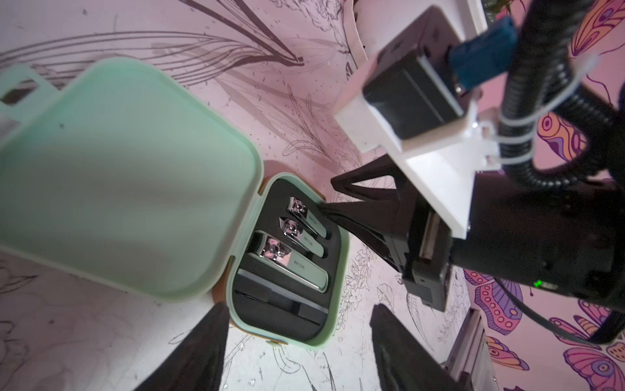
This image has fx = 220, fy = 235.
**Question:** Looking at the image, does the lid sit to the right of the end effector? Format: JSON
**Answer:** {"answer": false}

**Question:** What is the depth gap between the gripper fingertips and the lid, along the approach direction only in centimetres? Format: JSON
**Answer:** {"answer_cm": 4.8}

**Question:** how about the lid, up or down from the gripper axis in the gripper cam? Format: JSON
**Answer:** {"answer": "up"}

